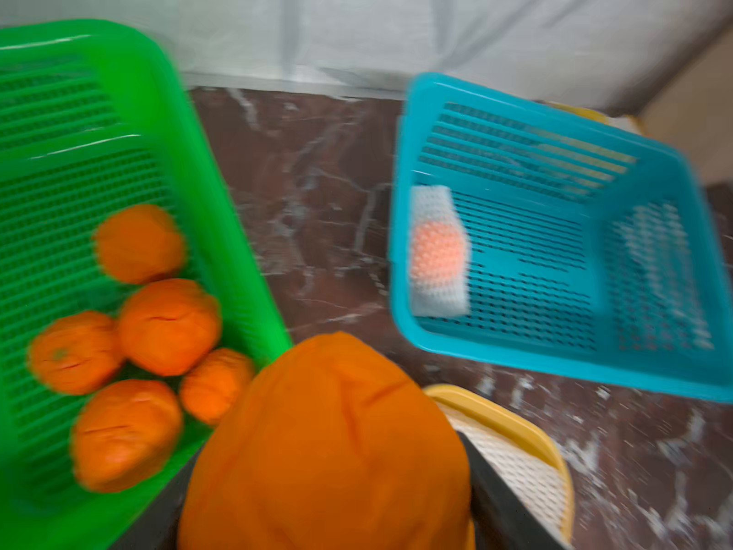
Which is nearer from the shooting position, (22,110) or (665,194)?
(22,110)

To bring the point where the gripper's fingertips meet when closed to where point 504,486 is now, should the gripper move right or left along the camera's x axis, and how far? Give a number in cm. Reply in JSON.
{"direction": "right", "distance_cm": 4.0}

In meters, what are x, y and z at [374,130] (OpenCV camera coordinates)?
(0.009, -0.181, 0.416)

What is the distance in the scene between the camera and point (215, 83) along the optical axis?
14.55 inches

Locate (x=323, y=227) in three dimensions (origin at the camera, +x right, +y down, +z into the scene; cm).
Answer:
(-5.2, -5.2, 35.6)

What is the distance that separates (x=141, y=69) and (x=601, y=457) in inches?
23.85

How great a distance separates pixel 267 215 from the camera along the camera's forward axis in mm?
341

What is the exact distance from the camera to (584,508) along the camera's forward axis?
0.351 metres

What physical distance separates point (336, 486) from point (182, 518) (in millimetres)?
35

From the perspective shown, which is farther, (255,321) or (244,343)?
(244,343)

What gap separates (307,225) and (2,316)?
288 millimetres

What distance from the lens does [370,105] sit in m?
0.426

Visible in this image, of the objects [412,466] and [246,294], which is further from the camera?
[246,294]

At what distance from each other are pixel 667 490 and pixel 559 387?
0.523 feet

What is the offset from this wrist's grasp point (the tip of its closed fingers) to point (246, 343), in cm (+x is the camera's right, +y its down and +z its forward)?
(-9.9, 0.8, 17.2)

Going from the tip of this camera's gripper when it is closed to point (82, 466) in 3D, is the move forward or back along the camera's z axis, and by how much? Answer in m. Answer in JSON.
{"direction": "forward", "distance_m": 0.096}

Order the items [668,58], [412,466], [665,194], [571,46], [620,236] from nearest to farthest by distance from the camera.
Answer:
[412,466] → [665,194] → [620,236] → [571,46] → [668,58]

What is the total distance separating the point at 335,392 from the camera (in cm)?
7.4

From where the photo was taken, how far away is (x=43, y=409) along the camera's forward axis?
234mm

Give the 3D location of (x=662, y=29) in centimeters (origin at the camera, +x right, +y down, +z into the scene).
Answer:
(40.7, -32.0, 46.8)

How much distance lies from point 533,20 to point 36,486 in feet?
2.276

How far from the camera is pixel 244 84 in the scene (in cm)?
38.1

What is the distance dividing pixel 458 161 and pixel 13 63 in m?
0.439

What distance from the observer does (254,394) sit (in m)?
0.075

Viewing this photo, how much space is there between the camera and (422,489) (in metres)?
0.067

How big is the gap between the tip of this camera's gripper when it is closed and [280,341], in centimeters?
13.2

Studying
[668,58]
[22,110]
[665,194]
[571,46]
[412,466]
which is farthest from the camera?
[668,58]
